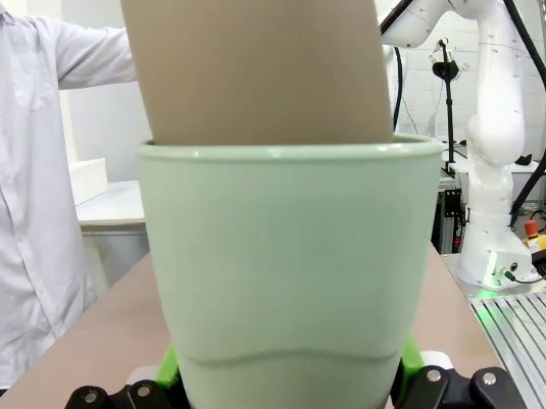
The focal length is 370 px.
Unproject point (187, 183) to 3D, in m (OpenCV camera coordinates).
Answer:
(-0.015, -0.004, 0.065)

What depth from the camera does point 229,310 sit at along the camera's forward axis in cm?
7.3

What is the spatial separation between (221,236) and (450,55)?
2.159 meters

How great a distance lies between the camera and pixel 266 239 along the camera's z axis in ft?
0.214

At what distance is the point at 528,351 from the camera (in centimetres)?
52.5

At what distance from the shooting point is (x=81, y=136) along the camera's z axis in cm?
185.3

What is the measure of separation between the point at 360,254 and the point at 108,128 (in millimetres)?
2353

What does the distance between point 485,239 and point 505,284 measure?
0.118m

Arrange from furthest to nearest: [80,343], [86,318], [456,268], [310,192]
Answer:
1. [456,268]
2. [86,318]
3. [80,343]
4. [310,192]

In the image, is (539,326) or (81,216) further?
(81,216)

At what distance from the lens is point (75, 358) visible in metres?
0.418

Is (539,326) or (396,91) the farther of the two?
(396,91)

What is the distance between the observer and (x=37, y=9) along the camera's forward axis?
62.59 inches

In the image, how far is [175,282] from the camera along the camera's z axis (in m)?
0.077

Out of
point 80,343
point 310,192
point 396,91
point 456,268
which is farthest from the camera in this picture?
point 396,91

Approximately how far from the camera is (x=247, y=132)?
0.228ft

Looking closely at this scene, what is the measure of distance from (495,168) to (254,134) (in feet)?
2.633

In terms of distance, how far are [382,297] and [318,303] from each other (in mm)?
14

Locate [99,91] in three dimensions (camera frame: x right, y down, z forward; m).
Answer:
(-1.039, -0.694, 2.003)

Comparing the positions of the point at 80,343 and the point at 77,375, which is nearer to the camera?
the point at 77,375

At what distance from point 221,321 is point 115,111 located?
2.422 metres

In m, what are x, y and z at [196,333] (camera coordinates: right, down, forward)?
(-0.017, 0.029, 0.079)

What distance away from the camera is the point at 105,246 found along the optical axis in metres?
1.984
